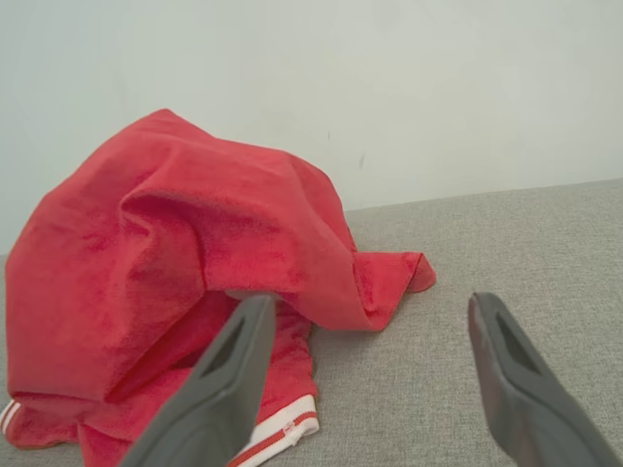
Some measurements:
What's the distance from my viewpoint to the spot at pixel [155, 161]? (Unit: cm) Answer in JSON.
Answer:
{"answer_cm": 21.3}
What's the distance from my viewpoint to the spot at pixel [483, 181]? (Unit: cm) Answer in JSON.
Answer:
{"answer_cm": 58.9}
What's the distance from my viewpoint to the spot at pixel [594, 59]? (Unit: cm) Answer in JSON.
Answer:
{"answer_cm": 50.9}
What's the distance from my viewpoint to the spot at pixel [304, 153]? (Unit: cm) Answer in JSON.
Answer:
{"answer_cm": 63.4}
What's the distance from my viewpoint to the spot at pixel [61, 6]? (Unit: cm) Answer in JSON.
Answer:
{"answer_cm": 63.9}
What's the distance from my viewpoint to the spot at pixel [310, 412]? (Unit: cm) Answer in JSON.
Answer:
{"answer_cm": 21.4}
